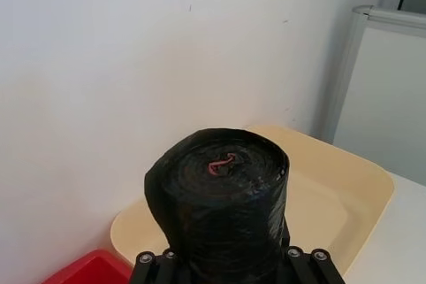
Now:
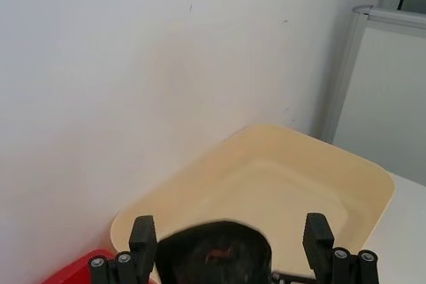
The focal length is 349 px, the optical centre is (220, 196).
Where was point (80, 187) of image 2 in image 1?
[80, 187]
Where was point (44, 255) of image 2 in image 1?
[44, 255]
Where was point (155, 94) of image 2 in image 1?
[154, 94]
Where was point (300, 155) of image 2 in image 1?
[300, 155]
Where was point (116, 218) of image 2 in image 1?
[116, 219]
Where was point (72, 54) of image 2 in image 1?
[71, 54]
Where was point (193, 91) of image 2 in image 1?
[193, 91]
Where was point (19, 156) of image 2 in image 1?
[19, 156]
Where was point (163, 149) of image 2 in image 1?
[163, 149]
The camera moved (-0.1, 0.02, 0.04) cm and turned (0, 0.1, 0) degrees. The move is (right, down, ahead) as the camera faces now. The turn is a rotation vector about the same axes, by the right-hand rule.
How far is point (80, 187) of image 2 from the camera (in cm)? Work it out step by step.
Match in image 1: (80, 187)
Lens distortion: small
With the camera's turn undone = (80, 187) rotated by (0, -0.1, 0) degrees = (79, 187)
Disparity in x = 79 - 80 = -1 px, too small to triangulate
Depth ~ 36.0 cm
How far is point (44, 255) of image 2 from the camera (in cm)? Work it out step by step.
Match in image 1: (44, 255)
Lens distortion: small
With the camera's turn undone = (44, 255) rotated by (0, -0.1, 0) degrees = (43, 255)
Disparity in x = 43 - 44 = -1 px, too small to triangulate
Depth ~ 35.2 cm
